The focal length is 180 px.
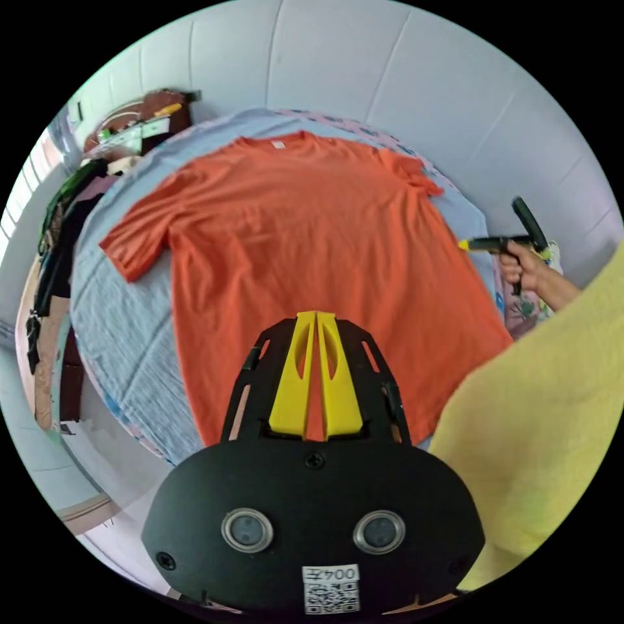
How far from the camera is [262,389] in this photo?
0.071m

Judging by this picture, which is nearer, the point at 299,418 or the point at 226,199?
the point at 299,418

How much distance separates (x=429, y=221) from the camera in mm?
374

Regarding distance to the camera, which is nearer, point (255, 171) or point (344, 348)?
point (344, 348)

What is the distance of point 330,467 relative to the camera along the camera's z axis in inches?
1.72

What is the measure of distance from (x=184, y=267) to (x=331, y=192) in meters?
0.333

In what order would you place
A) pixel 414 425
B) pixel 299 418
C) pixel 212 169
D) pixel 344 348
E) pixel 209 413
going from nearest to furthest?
pixel 299 418 < pixel 344 348 < pixel 209 413 < pixel 414 425 < pixel 212 169

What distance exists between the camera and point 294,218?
1.025 feet

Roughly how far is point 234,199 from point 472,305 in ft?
1.838

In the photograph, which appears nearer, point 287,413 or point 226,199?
point 287,413

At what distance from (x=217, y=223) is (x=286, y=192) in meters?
0.158

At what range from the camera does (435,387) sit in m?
0.260

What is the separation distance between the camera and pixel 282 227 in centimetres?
30.2

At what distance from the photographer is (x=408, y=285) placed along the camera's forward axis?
0.307 metres

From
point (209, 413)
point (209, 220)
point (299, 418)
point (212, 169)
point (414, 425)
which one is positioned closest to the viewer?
point (299, 418)

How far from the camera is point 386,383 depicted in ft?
0.247

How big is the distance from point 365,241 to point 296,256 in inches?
5.37

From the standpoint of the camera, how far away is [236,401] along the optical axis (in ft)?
0.217

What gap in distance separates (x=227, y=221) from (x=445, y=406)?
509 mm

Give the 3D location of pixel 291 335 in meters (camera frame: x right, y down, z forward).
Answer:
(-0.013, 0.010, 0.098)

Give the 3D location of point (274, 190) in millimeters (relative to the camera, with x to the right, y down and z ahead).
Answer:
(-85, -265, 327)

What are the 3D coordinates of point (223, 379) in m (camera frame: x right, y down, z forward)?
(-0.121, 0.083, 0.215)

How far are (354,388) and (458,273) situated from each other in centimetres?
43.4
